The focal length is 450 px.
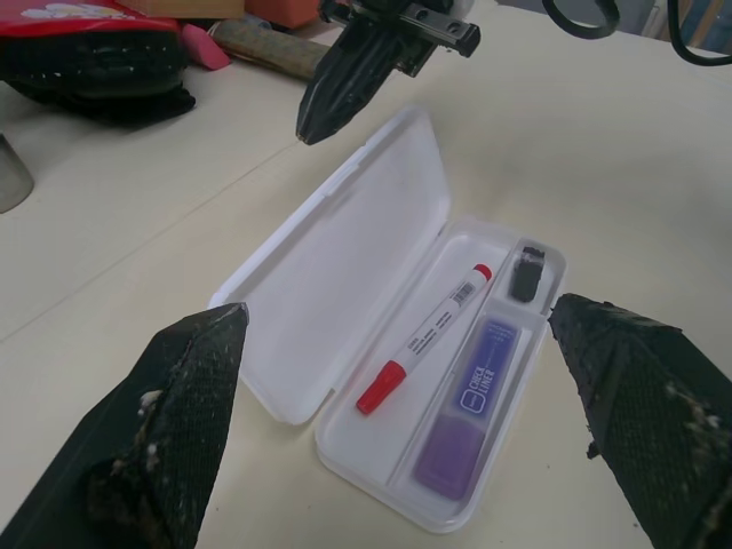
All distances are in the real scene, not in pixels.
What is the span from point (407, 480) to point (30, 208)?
0.377m

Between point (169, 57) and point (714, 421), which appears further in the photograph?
point (169, 57)

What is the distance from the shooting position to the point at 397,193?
27.9 cm

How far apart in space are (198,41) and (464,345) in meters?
0.443

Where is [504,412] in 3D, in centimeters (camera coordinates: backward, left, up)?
(-24.4, -7.6, -7.4)

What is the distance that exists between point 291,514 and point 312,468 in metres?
0.023

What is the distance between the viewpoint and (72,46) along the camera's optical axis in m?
0.366

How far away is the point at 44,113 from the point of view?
0.469m

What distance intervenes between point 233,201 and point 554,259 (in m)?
0.252

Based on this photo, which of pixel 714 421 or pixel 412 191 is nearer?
pixel 714 421

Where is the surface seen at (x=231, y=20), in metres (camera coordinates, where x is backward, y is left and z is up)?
(-0.509, 0.153, 0.292)

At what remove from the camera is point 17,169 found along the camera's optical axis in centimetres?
37.0

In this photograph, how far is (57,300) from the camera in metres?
0.313

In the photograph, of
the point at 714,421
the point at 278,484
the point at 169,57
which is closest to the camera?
the point at 714,421

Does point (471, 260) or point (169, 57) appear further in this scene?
point (169, 57)

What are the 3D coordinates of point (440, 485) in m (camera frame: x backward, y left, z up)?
(-0.216, -0.036, -0.101)

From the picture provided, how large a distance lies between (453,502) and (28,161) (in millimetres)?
467

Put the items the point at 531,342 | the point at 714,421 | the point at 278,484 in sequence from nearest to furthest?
the point at 714,421 < the point at 278,484 < the point at 531,342

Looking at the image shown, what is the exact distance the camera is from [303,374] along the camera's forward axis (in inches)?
9.27

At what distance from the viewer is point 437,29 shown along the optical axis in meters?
0.217

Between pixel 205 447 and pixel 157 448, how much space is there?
0.017 metres

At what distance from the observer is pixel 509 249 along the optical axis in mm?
320

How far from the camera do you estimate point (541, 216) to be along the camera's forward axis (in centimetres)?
34.2
